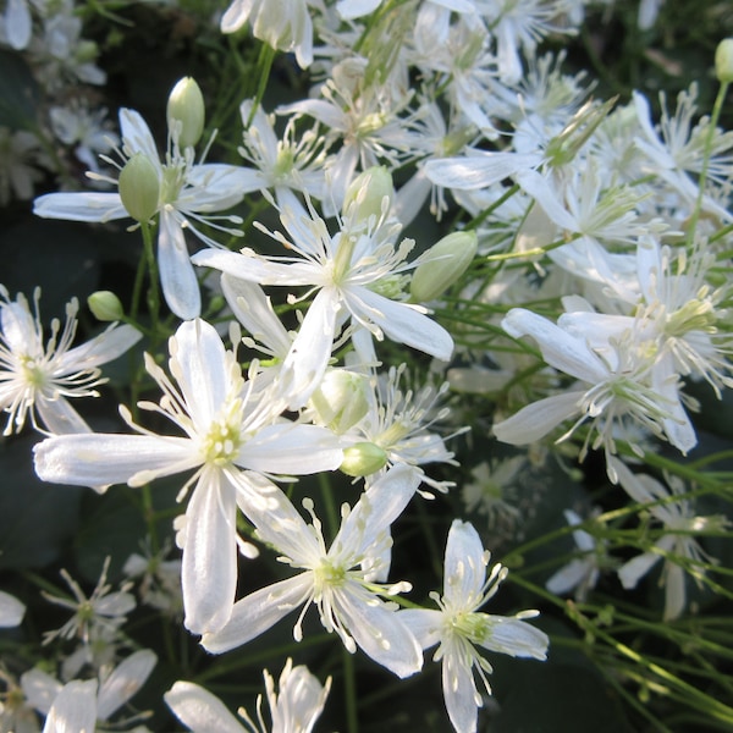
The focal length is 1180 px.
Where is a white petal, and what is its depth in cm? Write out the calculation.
Position in the image: (209, 554)
Edges: (205, 632), (214, 468)
Size in pixels = √((214 − 205)² + (632 − 468)²) = 164 px
Actual size ≈ 1.4 cm
Depth = focal length × actual size ÷ size in pixels = 1180 × 1.4 ÷ 164 = 10.1 cm
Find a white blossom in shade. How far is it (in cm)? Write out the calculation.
Position in the image: (207, 451)
Edges: (197, 319), (202, 632)
Size in pixels = √((202 − 197)² + (632 − 319)²) = 313 px
Actual size ≈ 2.7 cm
Depth = focal length × actual size ÷ size in pixels = 1180 × 2.7 ÷ 313 = 10.2 cm
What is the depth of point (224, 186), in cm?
12.8
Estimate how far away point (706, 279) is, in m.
0.129
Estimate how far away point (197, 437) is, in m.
0.106
